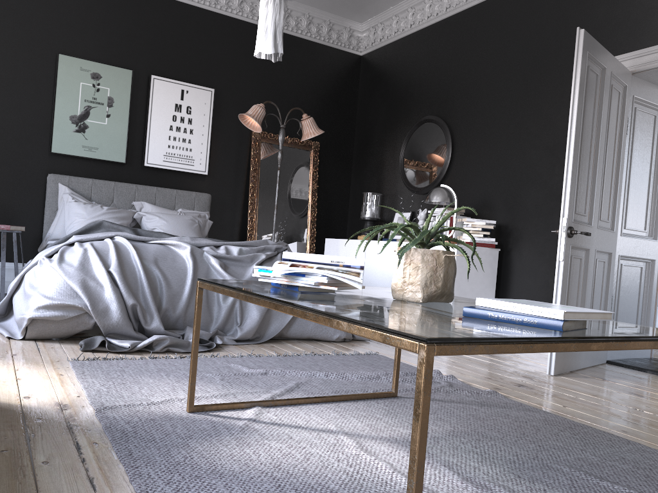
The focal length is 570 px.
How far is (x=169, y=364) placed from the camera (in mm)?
3235

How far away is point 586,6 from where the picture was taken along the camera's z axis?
5002 mm

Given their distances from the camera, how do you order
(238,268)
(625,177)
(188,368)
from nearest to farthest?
(188,368) < (238,268) < (625,177)

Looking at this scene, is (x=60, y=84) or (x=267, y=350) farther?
(x=60, y=84)

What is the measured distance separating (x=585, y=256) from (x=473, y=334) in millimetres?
3329

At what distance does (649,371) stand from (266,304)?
3782mm

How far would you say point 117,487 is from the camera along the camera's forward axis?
5.33ft

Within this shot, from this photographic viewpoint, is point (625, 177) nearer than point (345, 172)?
Yes

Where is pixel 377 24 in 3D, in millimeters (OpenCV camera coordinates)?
(651, -3140, 7644)

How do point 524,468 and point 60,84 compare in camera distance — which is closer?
point 524,468

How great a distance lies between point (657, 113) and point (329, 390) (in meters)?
3.99

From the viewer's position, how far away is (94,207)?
19.1 feet

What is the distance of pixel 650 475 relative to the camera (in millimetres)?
2072

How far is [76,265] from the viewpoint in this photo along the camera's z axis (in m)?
3.78

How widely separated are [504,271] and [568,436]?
326 centimetres

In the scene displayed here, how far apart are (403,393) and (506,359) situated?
1.73 m

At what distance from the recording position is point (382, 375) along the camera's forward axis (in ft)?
11.1

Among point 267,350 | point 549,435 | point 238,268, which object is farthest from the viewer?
point 238,268

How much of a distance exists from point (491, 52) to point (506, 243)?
202cm

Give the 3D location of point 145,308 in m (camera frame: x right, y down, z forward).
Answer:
(-1.23, 0.34, 3.81)

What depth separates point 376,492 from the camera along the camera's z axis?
1.73 metres

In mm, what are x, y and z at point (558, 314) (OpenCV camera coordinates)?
(594, 148, 1478)

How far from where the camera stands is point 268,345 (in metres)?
4.17
